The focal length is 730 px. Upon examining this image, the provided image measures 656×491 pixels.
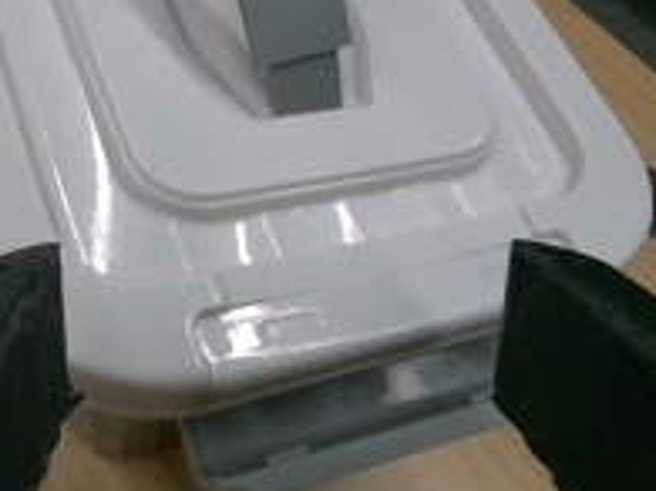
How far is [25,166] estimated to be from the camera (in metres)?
0.15

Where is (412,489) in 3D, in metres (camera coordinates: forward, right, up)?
(0.276, 0.030, -0.090)

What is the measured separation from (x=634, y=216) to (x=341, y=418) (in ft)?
0.29

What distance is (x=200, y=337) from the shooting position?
0.14 metres

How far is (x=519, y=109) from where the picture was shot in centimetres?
20.7

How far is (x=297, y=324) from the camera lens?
14.4 centimetres

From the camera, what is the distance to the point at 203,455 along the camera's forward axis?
150 millimetres

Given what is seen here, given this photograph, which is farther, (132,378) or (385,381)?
(385,381)

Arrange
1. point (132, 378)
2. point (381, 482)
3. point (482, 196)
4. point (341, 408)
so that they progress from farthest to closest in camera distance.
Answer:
1. point (381, 482)
2. point (482, 196)
3. point (341, 408)
4. point (132, 378)

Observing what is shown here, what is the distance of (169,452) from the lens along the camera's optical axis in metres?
0.25

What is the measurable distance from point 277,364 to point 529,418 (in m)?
0.06

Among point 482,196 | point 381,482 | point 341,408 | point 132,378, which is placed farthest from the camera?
point 381,482

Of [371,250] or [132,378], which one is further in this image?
[371,250]

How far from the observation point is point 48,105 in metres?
0.16

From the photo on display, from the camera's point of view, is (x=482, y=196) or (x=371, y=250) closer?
(x=371, y=250)

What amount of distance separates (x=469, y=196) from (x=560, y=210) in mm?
22

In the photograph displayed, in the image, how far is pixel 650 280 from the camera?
1.214 ft

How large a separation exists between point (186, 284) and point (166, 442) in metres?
0.13

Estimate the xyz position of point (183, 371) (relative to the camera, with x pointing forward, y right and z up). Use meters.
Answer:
(0.127, -0.026, -0.022)

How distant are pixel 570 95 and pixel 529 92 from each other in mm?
10

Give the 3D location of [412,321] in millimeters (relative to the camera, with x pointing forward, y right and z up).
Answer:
(153, 16, -15)

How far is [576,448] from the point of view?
0.09 metres

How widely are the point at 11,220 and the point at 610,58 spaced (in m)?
0.41
